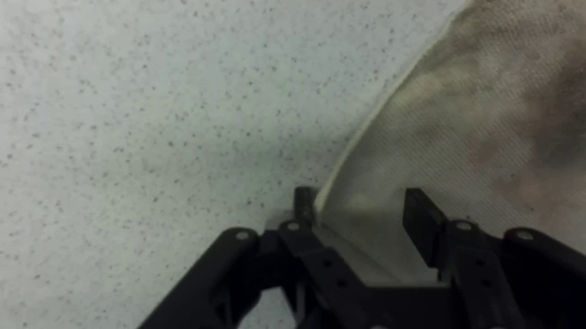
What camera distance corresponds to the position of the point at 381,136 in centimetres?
15.8

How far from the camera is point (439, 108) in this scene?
0.16 meters

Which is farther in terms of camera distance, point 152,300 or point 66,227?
point 152,300

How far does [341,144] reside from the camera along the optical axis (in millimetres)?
165

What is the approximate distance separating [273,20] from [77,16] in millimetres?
76

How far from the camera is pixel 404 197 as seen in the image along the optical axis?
0.557 ft

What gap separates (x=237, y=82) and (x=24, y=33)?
83 millimetres

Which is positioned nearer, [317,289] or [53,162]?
[317,289]

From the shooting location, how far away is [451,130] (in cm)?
16.2

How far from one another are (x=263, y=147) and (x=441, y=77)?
0.09 m

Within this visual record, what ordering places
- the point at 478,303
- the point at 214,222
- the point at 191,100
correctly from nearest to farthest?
the point at 478,303 < the point at 191,100 < the point at 214,222

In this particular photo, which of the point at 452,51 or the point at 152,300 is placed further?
the point at 152,300

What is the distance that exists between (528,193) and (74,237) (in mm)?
237

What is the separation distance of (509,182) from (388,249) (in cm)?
7.5

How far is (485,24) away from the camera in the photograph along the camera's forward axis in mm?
151

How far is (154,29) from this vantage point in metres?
0.14

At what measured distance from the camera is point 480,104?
6.44 inches

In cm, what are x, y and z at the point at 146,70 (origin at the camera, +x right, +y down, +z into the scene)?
(-6.2, -4.0, 14.1)

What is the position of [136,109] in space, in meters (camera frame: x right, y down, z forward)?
(-0.068, -0.024, 0.146)

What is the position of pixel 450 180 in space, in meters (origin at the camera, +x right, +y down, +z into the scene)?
(0.080, 0.008, 0.170)

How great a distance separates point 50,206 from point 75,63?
0.221 feet

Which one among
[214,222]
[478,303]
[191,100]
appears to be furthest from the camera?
[214,222]

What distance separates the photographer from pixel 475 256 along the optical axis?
3.89 inches
